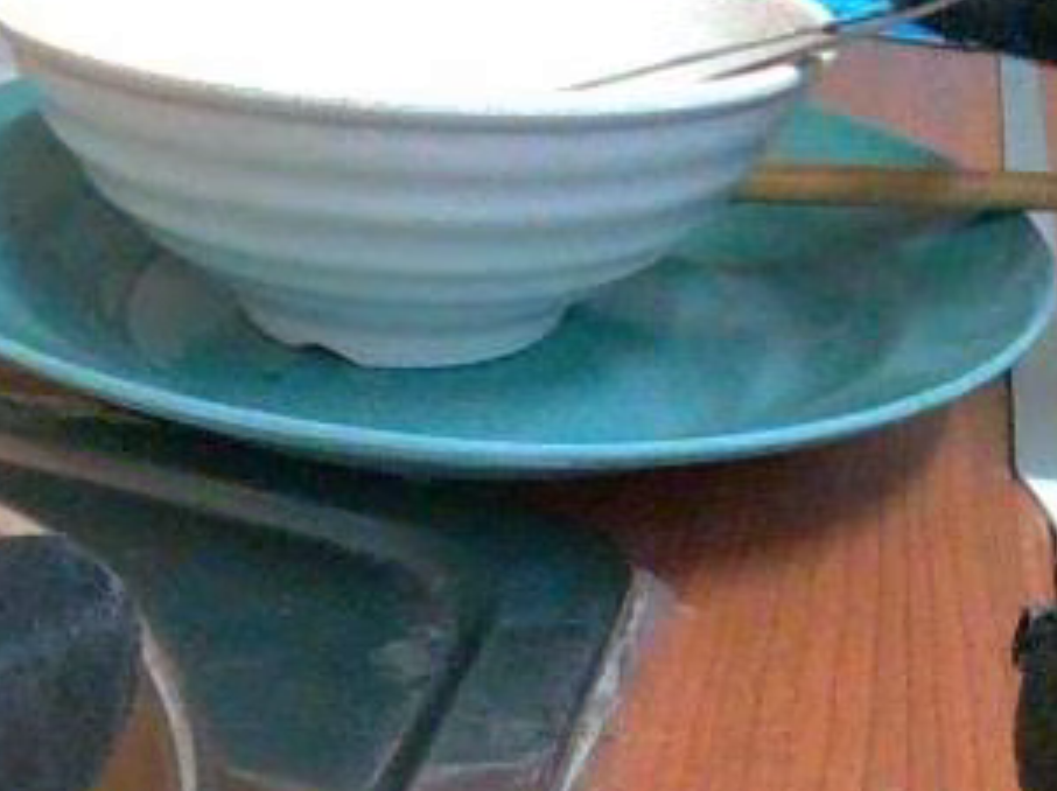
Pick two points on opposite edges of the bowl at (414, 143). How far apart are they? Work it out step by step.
True size: about 12.0 cm
Edge pixels: (56, 132), (756, 154)
Apparent size = sqrt((756 - 56)^2 + (154 - 132)^2) = 700 px
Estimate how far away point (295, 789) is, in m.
0.184
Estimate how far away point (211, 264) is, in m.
0.255
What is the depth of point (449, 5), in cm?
33.8
